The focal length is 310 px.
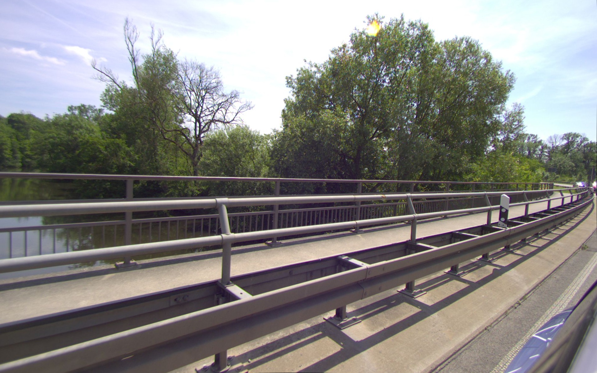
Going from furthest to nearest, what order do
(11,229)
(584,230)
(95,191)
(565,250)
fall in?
(95,191), (584,230), (565,250), (11,229)

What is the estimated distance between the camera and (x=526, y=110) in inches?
774

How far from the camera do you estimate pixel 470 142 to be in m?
19.5

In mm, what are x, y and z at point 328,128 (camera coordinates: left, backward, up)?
(-1794, -16333, 2767)

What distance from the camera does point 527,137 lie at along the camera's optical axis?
1881cm

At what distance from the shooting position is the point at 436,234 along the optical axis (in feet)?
24.6

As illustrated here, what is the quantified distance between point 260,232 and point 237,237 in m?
2.75

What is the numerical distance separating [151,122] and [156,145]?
23.7 ft

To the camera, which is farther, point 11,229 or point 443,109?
point 443,109

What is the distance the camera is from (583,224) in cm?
1085

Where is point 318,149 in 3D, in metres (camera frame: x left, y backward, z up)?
(-1.45, -18.45, 1.90)

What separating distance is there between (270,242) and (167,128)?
24902 millimetres

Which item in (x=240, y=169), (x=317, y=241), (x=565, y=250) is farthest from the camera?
(x=317, y=241)

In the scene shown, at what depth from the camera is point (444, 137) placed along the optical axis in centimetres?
2259

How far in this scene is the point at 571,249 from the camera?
6.71 metres

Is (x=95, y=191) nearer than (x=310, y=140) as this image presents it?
No

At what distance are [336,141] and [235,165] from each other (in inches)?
479

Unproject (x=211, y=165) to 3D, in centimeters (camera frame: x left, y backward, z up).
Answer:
(749, -2774, 151)

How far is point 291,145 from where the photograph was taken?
21157 mm

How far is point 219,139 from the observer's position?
89.3 ft

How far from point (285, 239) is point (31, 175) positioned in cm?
2946

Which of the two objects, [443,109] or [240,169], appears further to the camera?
[240,169]

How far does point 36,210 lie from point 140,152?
51921mm
